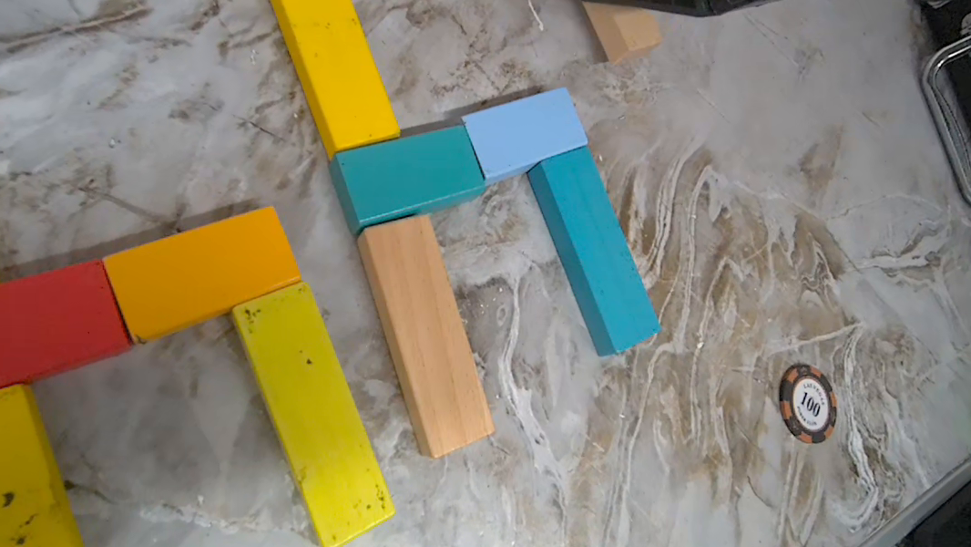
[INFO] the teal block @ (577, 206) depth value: 11.2 inches.
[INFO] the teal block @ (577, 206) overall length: 3.5 inches.
